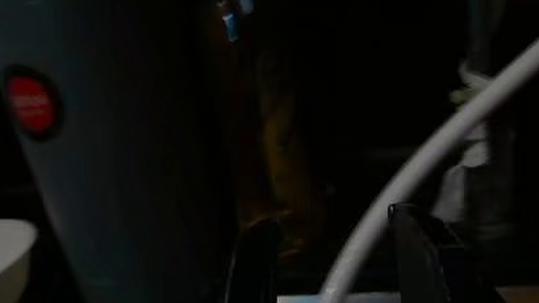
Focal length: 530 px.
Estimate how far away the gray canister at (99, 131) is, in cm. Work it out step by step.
Actual span ≈ 12.1 cm
Edges: (27, 158), (207, 91)
Span in the image = √((207 - 27)² + (158 - 91)²) = 192 px
Depth = focal length · actual span / span in the image = 530 · 12.1 / 192 = 33.4 cm
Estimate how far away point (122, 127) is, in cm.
31.9
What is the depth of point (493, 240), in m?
0.37
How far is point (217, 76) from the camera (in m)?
0.35
